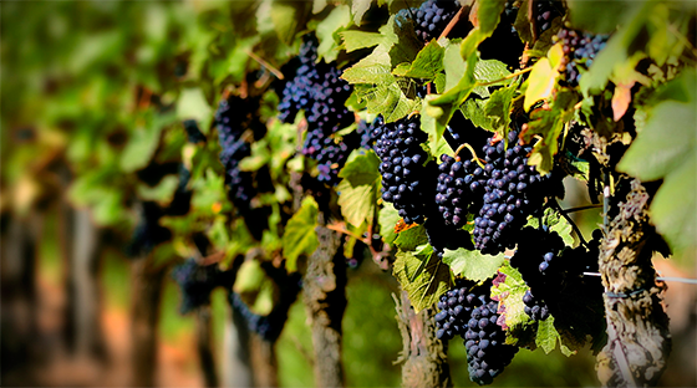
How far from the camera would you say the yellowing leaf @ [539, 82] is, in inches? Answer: 34.8 inches
